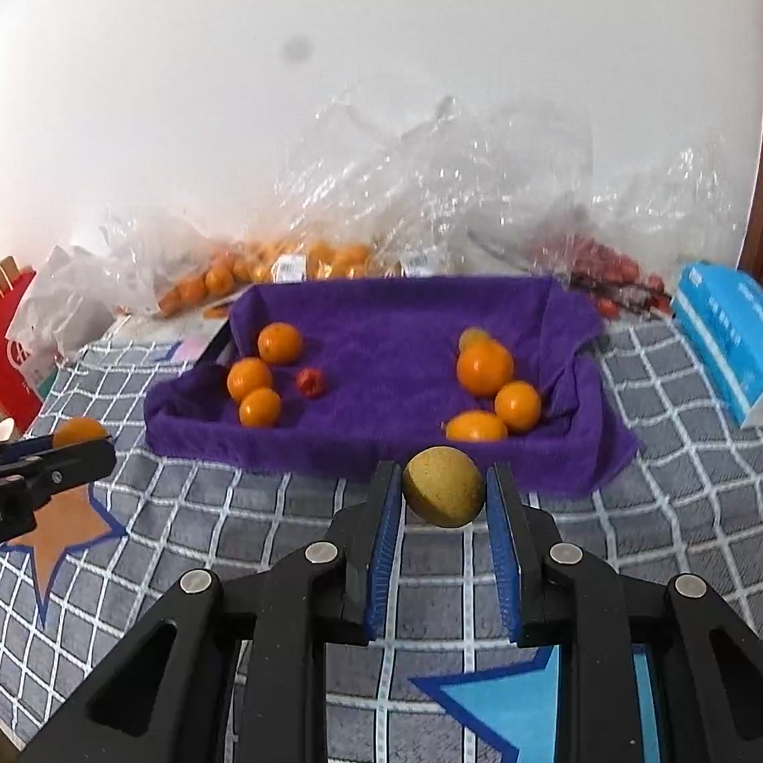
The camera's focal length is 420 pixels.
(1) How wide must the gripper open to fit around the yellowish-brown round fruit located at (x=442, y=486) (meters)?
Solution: About 0.025 m across.
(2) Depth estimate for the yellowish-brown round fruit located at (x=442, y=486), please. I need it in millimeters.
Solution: Close to 110 mm.
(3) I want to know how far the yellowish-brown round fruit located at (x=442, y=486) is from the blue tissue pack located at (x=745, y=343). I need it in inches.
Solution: I'd say 11.1 in.
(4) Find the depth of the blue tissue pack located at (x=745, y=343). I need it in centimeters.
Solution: About 26.0 cm.
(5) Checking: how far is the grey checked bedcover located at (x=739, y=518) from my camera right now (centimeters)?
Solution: It's roughly 21.1 cm from the lens.
